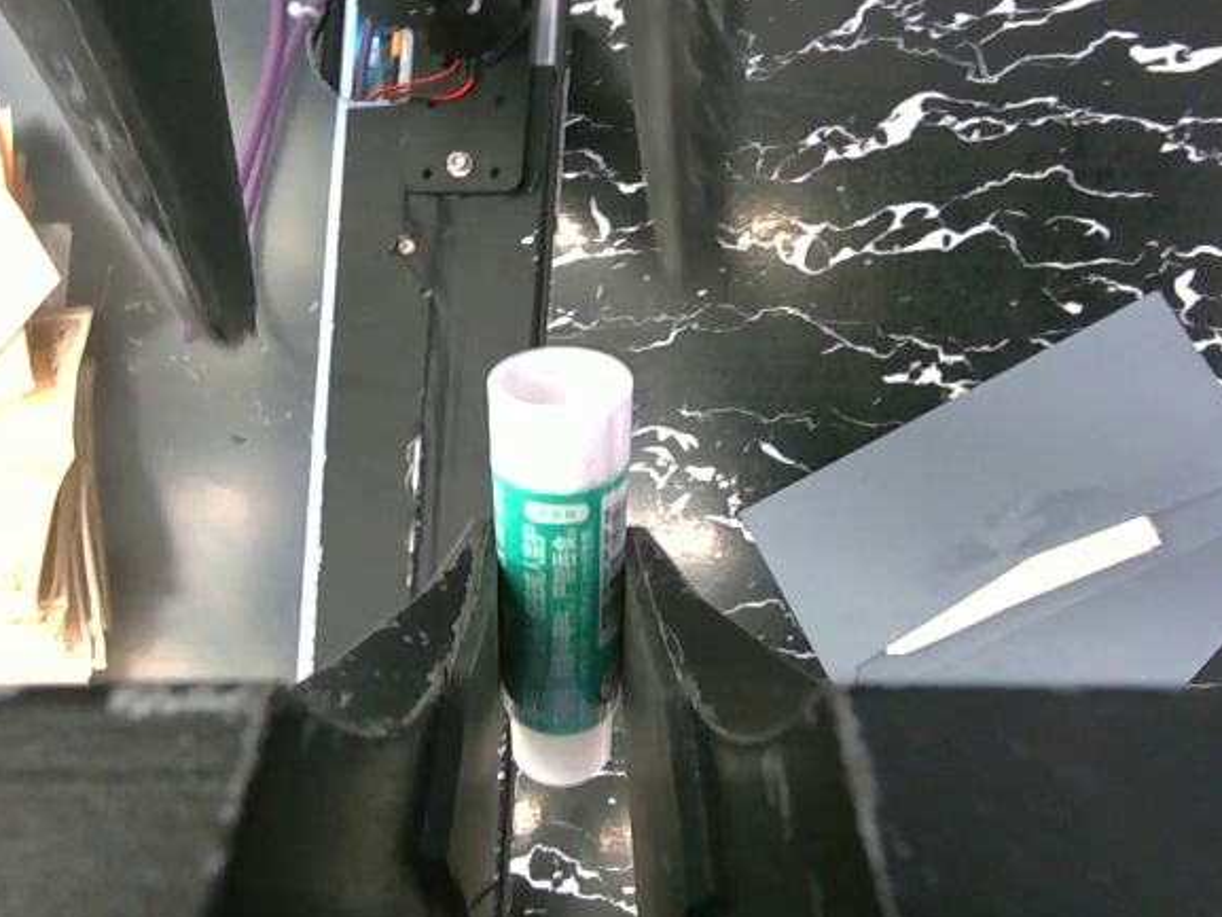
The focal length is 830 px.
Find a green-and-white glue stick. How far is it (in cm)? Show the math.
Pixel: (558, 399)
Edge pixels: (500, 566), (621, 566)
Span in pixels = 621 - 500 = 121 px
Physical span ≈ 1.7 cm
Distance from the camera = focal length · physical span / span in pixels = 830 · 1.7 / 121 = 11.7 cm
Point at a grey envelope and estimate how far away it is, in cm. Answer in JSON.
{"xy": [1112, 426], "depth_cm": 38.3}
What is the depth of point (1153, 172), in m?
0.383
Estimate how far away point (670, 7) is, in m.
0.088
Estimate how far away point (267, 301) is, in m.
0.491
